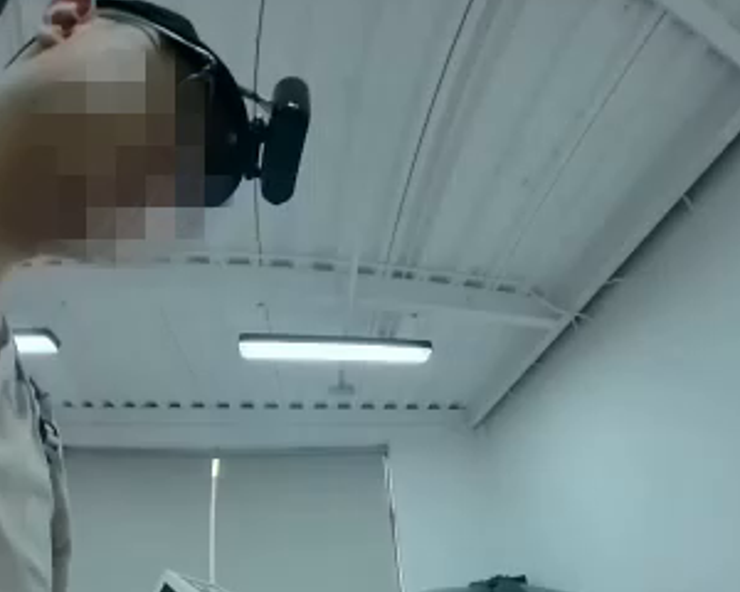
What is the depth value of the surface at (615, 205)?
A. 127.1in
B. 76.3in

B

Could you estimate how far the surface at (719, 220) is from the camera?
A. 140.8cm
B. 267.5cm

A

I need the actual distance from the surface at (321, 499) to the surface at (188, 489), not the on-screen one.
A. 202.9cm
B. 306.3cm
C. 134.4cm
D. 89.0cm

C

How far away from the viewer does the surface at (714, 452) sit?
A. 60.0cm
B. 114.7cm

B

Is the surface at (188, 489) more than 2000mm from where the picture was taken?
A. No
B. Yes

B

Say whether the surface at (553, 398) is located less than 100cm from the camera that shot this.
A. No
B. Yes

A

